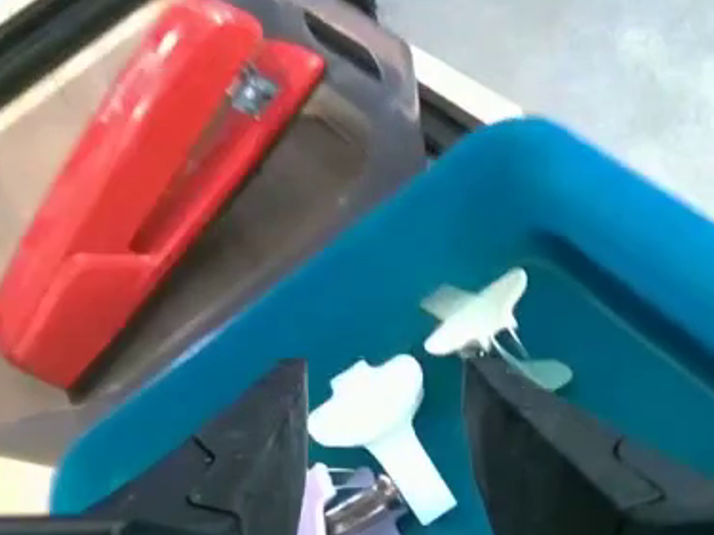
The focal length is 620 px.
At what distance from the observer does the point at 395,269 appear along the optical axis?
204 mm

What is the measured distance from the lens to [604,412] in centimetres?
19.9

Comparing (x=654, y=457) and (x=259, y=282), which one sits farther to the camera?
(x=259, y=282)

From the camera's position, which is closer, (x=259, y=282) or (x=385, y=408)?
(x=385, y=408)

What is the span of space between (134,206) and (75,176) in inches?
0.96

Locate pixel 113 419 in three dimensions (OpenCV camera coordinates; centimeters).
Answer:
(-7.2, 4.5, 17.9)

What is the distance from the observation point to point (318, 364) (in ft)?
0.68

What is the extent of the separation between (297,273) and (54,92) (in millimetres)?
335

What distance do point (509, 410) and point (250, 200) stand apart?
0.23m

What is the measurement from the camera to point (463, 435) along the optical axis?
0.679 ft

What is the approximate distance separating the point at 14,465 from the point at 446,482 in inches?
7.52

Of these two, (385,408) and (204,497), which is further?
(385,408)

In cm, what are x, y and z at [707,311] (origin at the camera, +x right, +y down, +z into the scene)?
(9.8, 1.2, 17.5)

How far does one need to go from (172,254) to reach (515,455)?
8.00 inches

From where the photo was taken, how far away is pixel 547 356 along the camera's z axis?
0.700 feet

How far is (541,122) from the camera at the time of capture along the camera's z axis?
18.7cm

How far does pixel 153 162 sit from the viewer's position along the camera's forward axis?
0.24 m

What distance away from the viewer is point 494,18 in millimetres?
1684

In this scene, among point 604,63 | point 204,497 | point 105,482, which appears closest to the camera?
point 204,497

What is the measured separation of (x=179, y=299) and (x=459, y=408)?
0.455ft

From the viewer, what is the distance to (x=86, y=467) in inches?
6.95

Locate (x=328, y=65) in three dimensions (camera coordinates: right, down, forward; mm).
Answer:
(-13, -88, 267)

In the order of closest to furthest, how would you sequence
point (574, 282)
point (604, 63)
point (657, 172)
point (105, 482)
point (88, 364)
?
1. point (105, 482)
2. point (574, 282)
3. point (88, 364)
4. point (657, 172)
5. point (604, 63)
